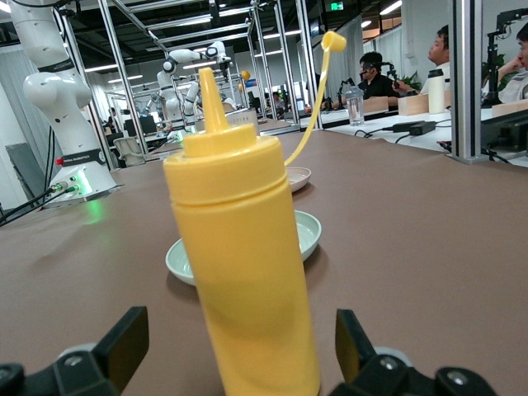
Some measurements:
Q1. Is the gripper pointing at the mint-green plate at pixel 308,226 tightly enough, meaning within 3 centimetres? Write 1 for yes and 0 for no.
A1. 0

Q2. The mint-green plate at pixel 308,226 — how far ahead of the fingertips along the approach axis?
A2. Roughly 10.5 inches

